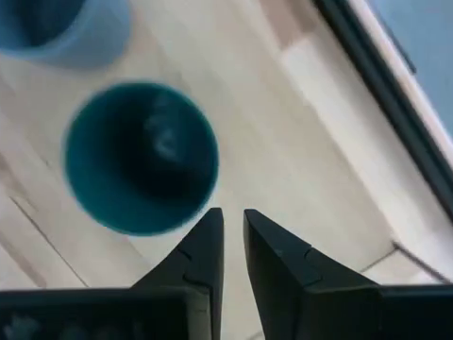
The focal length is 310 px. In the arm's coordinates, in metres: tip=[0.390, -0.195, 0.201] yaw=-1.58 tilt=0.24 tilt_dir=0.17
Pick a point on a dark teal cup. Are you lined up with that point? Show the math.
Dark teal cup: at (140, 155)
Going straight down, the gripper lands at: (231, 167)
Offset right in the image ≈ -0.078 m
Offset up in the image ≈ 0.010 m
Image right, in the arm's axes = (cos(yaw), sin(yaw)) = (cos(-1.58), sin(-1.58)) = (-0.009, -1.000)
Image up, in the arm's axes = (-sin(yaw), cos(yaw)) = (1.000, -0.009)
Move = offset right × image right + offset up × image up = -0.078 × (-0.009, -1.000) + 0.010 × (1.000, -0.009) = (0.011, 0.078) m
Target = tip + move = (0.390, -0.195) + (0.011, 0.078) = (0.401, -0.117) m
Length of the move = √(0.011² + 0.078²) = 0.079 m
Lined up (within 0.02 m)? 0.079 ≥ 0.02, so no
